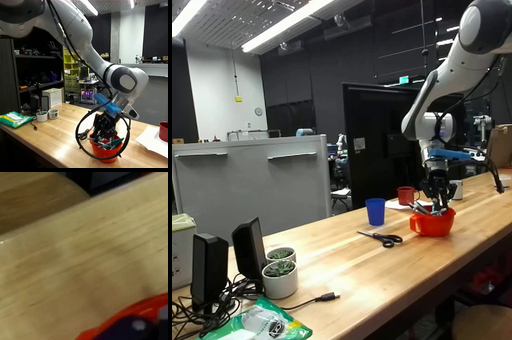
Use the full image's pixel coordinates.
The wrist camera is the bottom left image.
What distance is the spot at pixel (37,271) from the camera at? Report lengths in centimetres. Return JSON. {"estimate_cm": 26}
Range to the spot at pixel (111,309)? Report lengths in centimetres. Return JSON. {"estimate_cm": 26}
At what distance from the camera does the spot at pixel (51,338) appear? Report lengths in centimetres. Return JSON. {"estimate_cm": 25}
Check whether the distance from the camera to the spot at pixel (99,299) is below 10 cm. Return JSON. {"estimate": false}
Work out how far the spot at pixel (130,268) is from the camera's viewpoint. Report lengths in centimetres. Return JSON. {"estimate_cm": 27}
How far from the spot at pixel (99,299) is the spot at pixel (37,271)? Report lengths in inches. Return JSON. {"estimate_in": 2}
